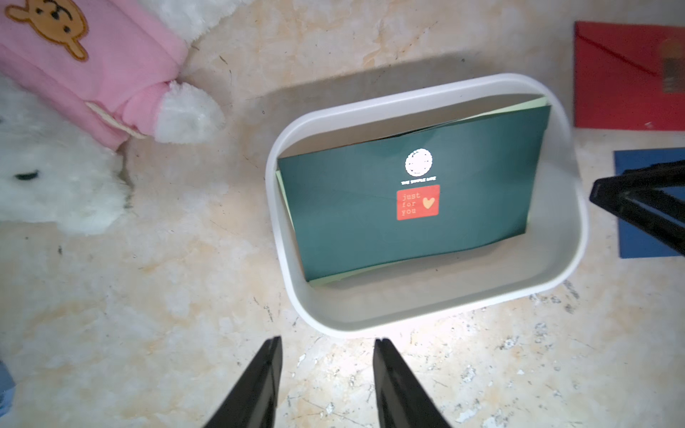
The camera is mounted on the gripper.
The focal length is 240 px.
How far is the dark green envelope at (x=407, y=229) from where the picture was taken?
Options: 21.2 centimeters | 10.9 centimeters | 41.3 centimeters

21.2 centimeters

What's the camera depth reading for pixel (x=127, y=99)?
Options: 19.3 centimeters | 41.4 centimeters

19.3 centimeters

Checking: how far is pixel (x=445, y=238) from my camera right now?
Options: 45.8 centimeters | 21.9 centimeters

21.9 centimeters

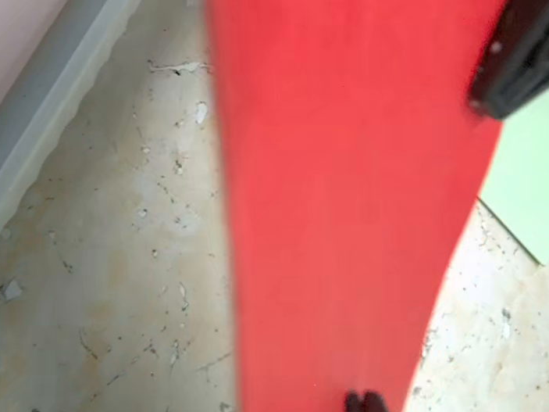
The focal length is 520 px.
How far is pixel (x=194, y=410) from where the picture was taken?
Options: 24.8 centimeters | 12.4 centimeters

24.8 centimeters

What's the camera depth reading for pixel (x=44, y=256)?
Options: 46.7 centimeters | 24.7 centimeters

24.7 centimeters

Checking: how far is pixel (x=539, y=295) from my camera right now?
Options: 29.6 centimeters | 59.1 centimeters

29.6 centimeters

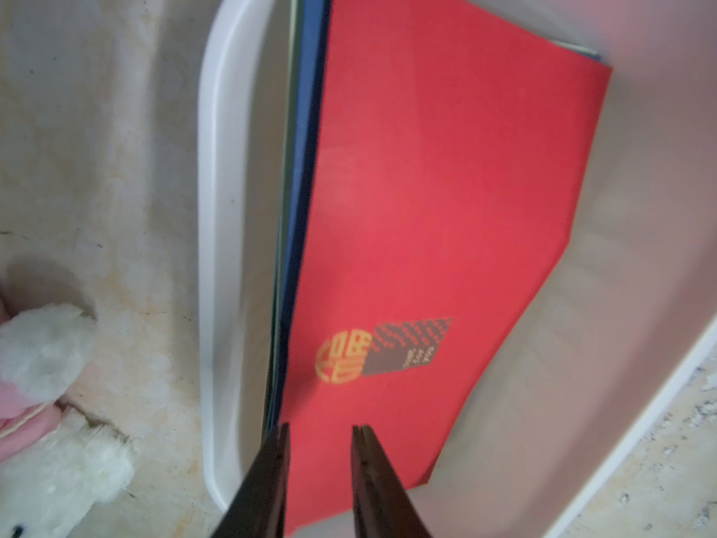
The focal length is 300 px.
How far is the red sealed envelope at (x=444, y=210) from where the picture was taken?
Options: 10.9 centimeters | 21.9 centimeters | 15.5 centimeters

10.9 centimeters

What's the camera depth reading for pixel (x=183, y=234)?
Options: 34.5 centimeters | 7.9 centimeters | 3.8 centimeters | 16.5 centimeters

16.5 centimeters

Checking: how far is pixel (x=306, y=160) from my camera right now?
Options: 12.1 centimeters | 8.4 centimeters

8.4 centimeters

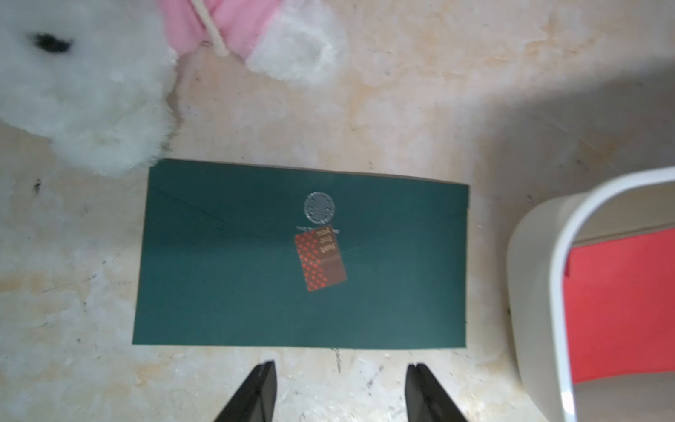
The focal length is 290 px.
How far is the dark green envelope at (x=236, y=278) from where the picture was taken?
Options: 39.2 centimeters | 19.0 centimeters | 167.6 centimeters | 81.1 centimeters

19.0 centimeters

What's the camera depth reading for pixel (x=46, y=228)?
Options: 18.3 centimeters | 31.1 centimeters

18.3 centimeters

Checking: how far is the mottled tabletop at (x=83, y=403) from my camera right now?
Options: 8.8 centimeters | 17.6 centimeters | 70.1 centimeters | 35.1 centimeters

17.6 centimeters

